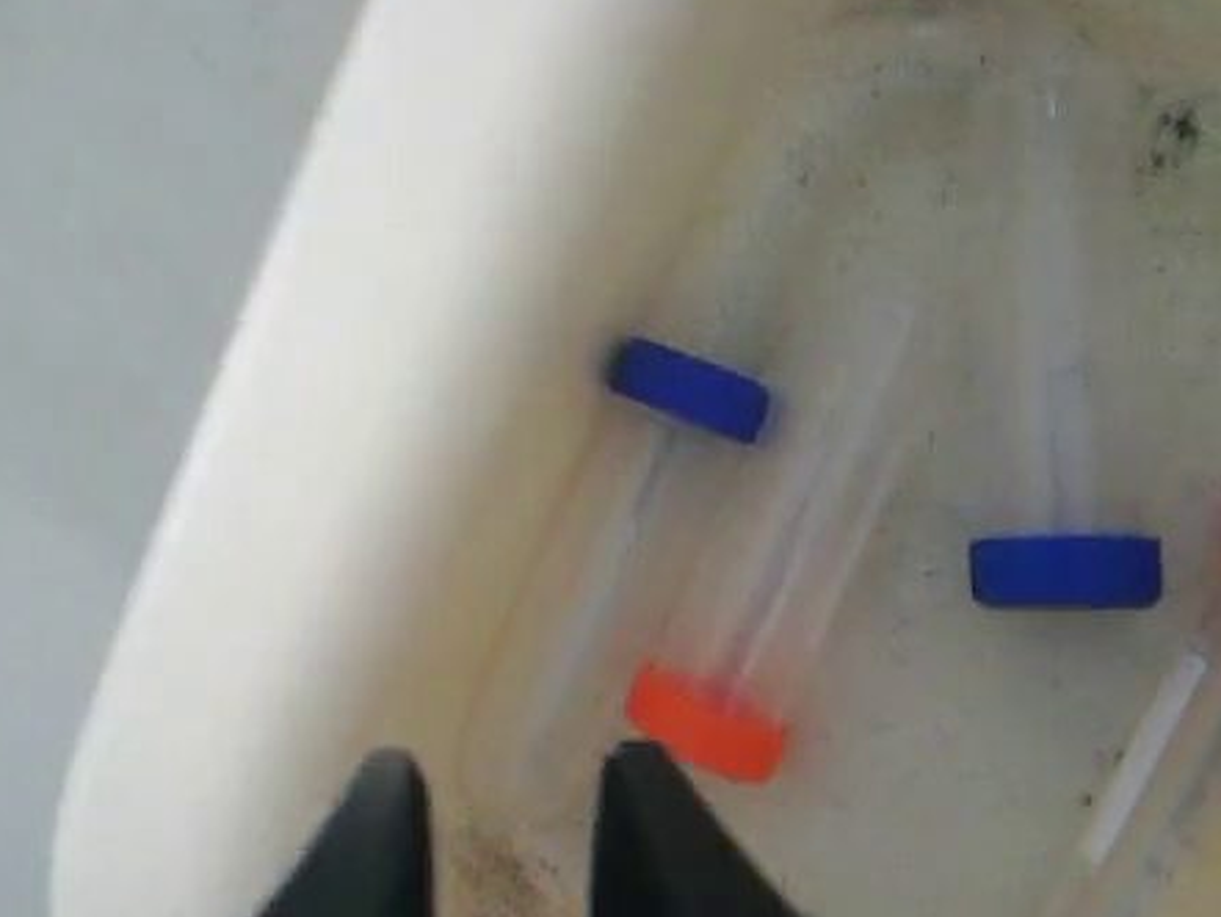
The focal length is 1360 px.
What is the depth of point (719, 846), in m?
0.10
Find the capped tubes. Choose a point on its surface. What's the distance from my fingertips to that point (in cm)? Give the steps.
Where the fingertips would meet: pixel (504, 846), depth ≈ 12.0 cm
Capped tubes: pixel (1064, 567), depth ≈ 27.4 cm
Forward = object depth − fingertip depth = 27.4 − 12.0 = 15.4 cm
Right of the fingertips ≈ 11.1 cm
Down from the fingertips ≈ -1.5 cm
Straight-line distance = √(forward² + right² + down²) = √(15.4² + 11.1² + (-1.5)²) = 19.0 cm
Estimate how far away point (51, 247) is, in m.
0.40
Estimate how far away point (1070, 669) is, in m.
0.28
